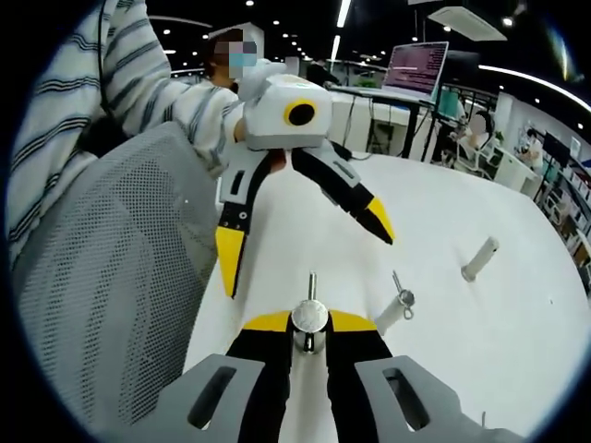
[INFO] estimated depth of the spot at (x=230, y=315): 15.7 cm
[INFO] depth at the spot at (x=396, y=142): 204.1 cm
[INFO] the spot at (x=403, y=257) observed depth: 21.3 cm
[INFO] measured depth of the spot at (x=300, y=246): 22.4 cm
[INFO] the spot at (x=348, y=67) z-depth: 372.3 cm
